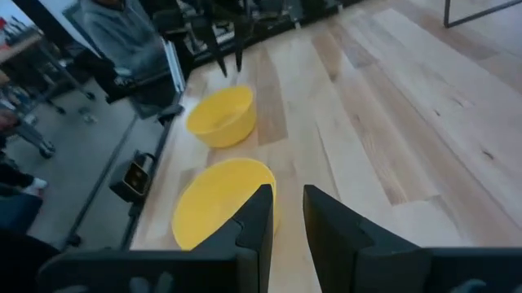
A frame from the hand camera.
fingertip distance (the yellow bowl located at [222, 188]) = 232 millimeters
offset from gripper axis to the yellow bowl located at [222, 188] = left 60 millimeters / down 107 millimeters
